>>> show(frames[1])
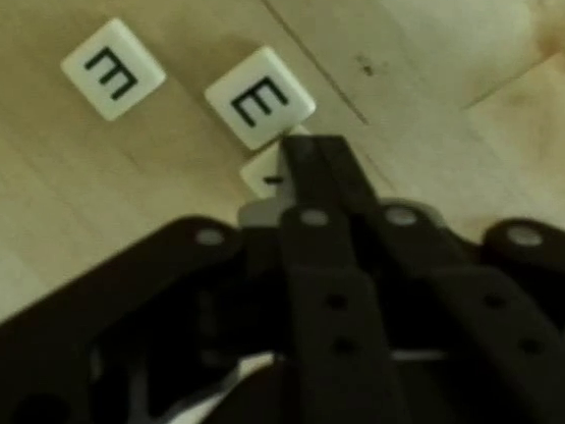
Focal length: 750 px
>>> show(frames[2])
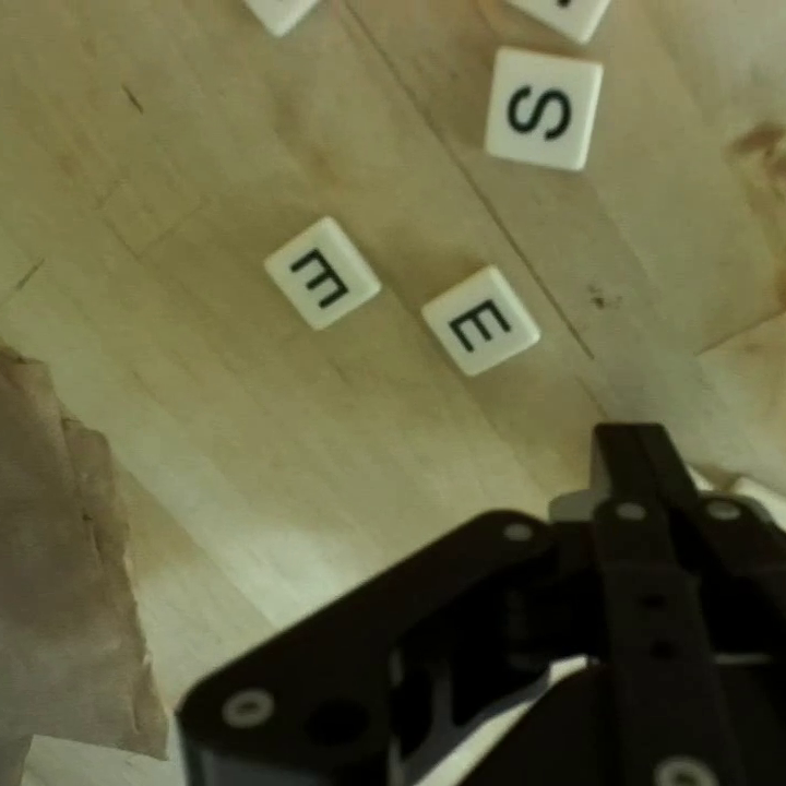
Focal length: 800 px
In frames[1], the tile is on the left.
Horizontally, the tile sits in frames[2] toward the right.
